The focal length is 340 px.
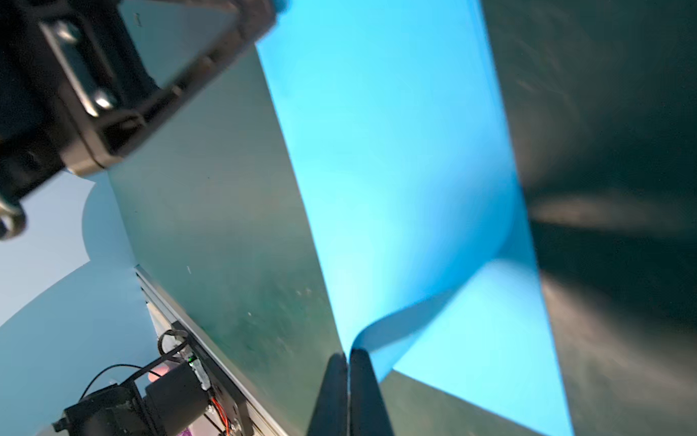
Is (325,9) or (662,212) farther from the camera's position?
(325,9)

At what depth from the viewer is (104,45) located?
10.6 centimetres

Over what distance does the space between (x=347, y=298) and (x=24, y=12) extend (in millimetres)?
154

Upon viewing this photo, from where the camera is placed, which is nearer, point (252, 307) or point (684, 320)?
point (684, 320)

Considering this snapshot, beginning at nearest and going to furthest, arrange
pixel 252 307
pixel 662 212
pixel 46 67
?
pixel 662 212
pixel 46 67
pixel 252 307

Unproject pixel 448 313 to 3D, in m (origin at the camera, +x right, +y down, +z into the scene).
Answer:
(0.036, 0.032, 0.130)

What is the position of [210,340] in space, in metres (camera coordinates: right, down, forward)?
(-0.158, 0.128, 0.402)

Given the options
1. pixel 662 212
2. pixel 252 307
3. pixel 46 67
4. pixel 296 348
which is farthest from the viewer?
pixel 252 307

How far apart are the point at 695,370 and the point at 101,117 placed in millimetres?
172

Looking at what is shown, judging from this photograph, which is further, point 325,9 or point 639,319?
point 325,9

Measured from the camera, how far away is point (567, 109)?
3.12 inches

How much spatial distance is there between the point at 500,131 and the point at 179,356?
489 mm

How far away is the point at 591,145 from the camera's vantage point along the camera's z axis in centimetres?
7.9

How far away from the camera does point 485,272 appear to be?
0.368ft

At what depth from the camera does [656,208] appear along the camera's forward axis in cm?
7.6

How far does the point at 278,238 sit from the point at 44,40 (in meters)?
0.133

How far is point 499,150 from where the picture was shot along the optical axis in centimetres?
9.4

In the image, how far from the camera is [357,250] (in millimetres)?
154

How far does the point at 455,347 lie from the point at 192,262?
0.298m

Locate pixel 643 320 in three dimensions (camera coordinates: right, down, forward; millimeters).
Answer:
(70, 22, 86)

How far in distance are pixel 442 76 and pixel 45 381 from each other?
78.2 cm

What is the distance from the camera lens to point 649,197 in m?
0.076

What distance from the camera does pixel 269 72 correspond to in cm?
15.1
